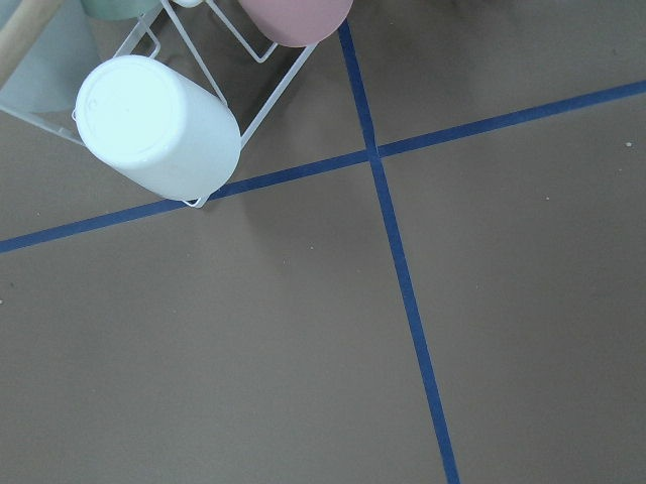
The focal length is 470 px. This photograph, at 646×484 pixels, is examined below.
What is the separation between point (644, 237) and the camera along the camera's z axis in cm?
37.8

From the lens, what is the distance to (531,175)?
38.5 cm

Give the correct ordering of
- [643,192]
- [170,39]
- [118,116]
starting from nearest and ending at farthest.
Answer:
[118,116]
[643,192]
[170,39]

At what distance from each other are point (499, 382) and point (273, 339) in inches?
7.53

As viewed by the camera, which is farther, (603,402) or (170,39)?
(170,39)

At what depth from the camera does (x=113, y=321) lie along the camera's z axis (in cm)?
41.3

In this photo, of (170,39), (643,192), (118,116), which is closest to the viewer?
(118,116)

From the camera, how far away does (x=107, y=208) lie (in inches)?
16.32

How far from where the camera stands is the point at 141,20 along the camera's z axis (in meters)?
0.405

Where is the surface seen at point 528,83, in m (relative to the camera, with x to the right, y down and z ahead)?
(0.170, -0.133, 0.387)

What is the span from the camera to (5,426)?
1.376 feet

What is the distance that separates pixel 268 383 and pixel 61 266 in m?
0.212

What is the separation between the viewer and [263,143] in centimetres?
40.4

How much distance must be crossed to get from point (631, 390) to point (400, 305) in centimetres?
19.8

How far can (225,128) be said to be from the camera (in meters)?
0.281

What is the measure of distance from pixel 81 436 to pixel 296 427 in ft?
0.632

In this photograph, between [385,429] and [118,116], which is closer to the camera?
[118,116]

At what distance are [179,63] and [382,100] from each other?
0.180 meters

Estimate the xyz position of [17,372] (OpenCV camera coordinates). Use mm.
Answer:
(-274, 116, 419)

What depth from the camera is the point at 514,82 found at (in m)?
0.388

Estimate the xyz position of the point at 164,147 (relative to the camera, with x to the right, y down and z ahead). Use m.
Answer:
(-0.082, -0.050, 0.242)

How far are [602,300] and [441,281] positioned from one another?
0.424 ft
